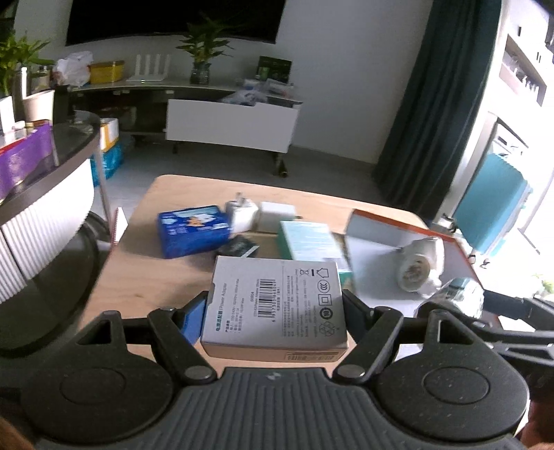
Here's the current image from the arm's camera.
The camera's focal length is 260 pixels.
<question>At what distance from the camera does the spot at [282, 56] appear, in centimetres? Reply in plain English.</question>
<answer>I'd say 120 cm.</answer>
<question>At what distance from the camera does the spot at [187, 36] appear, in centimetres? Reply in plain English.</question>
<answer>I'd say 93 cm.</answer>
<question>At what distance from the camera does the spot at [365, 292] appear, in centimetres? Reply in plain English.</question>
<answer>I'd say 31 cm.</answer>
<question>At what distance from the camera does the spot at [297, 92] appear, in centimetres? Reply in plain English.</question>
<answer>I'd say 136 cm.</answer>
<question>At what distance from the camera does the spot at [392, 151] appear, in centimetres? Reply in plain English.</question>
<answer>I'd say 142 cm.</answer>
